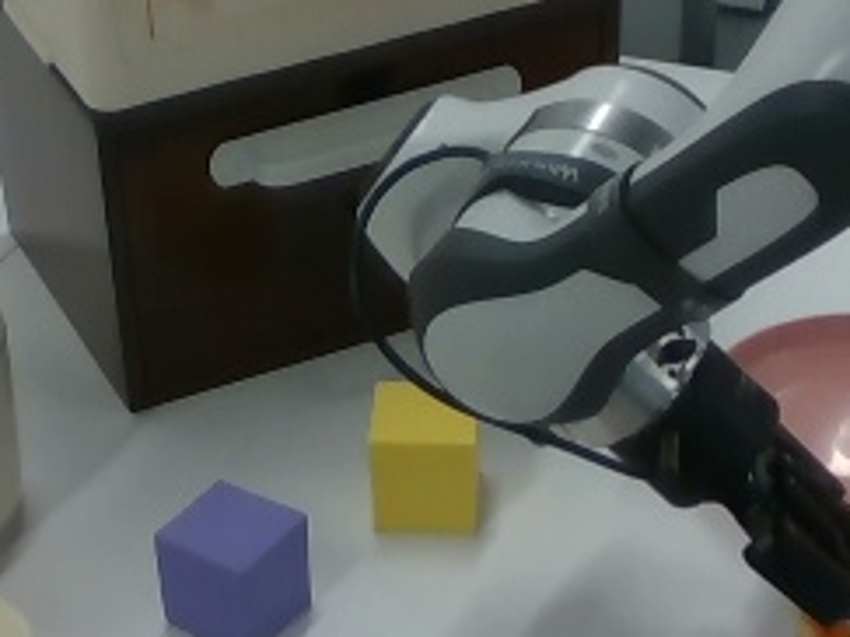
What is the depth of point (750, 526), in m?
1.034
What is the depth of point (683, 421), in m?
1.026
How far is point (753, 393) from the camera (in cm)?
104.0
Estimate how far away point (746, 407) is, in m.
1.033
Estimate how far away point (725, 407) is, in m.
1.029
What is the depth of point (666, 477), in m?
1.043
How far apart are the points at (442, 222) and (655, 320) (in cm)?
17.2
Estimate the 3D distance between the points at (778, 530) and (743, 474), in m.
0.035
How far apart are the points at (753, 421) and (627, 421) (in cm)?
6.3
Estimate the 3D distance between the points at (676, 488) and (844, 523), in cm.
12.1
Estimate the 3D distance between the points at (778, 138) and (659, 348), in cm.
25.6
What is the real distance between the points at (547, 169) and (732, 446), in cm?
19.9
